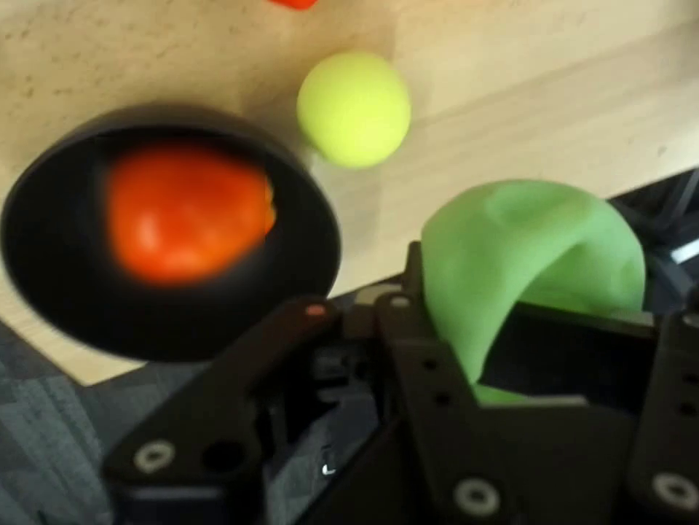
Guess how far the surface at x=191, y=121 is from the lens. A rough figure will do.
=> about 241 millimetres
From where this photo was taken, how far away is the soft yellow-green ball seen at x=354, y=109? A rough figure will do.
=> about 254 millimetres
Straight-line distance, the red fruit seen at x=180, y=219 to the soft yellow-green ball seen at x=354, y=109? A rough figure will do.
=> about 98 millimetres
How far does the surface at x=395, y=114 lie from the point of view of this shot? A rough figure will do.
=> about 261 millimetres
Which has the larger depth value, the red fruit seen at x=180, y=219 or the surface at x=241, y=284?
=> the surface at x=241, y=284
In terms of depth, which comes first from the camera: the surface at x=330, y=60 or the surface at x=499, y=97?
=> the surface at x=330, y=60
